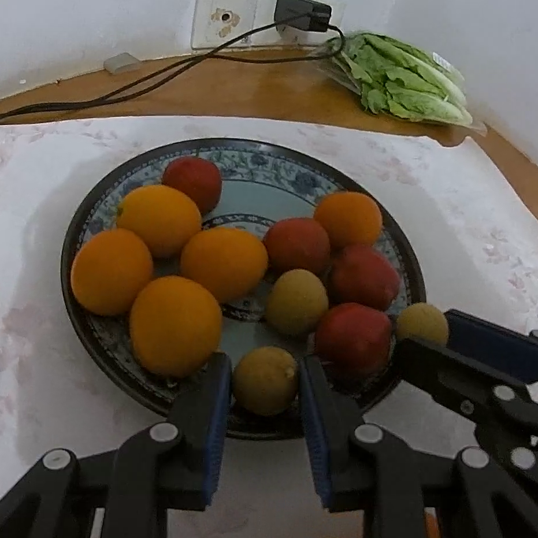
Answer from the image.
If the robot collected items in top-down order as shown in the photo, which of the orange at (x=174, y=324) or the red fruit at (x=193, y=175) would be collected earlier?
The red fruit
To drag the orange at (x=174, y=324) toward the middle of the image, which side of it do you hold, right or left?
Right
